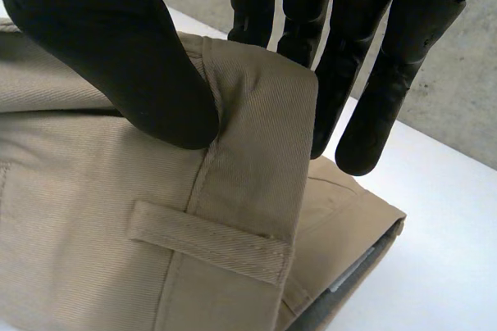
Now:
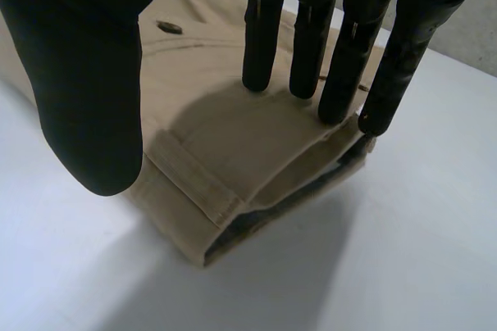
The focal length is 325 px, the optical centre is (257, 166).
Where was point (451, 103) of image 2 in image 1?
[484, 240]
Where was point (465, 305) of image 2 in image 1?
out of view
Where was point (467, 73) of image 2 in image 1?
[494, 182]
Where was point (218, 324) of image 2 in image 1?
out of view
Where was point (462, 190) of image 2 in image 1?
out of view
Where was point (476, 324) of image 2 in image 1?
out of view
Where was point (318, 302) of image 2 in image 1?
out of view
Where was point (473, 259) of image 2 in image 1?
out of view
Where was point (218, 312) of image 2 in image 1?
out of view
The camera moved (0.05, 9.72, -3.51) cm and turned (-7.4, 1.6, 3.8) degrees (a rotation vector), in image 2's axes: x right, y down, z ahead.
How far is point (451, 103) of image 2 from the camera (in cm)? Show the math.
In image 1: (484, 240)
Lens distortion: small
Without the rotation = (484, 240) rotated by (7.4, -1.6, -3.8) degrees = (470, 182)
Disparity in y = 182 - 103 = 79 px
Pixels from centre = 182 - 166 = 16 px
Depth = (focal length * move down - pixels from centre * move ahead) / disparity = (325 * 9.72 - 16 * (-3.51)) / 79 = (3159 - (-56.16)) / 79 = 3215.16 / 79 = 40.7 cm
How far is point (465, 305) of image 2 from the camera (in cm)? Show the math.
In image 1: out of view, so can't triangulate
Estimated depth ≈ 17.8 cm
